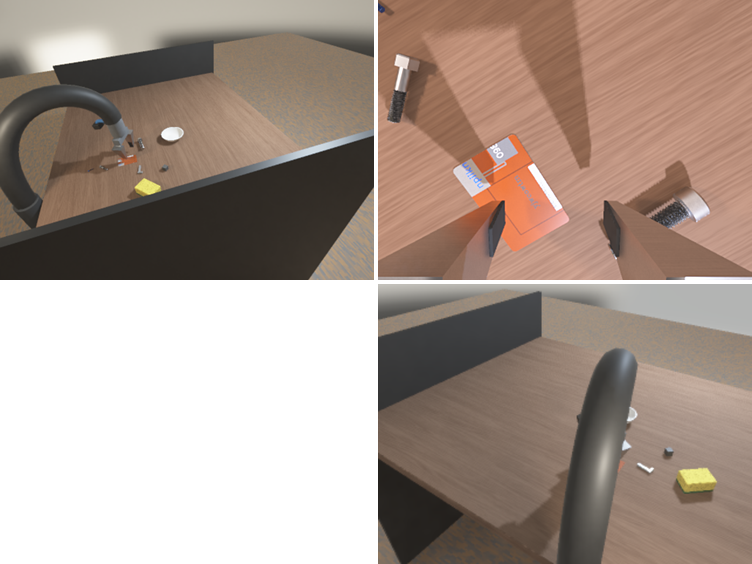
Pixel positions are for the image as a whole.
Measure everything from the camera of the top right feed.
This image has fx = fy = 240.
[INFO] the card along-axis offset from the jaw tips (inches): 0.8
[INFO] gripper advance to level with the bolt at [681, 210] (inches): 0.7
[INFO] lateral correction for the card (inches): 1.2 to the left
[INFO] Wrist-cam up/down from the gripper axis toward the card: up
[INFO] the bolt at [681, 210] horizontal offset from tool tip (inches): 3.9 to the right
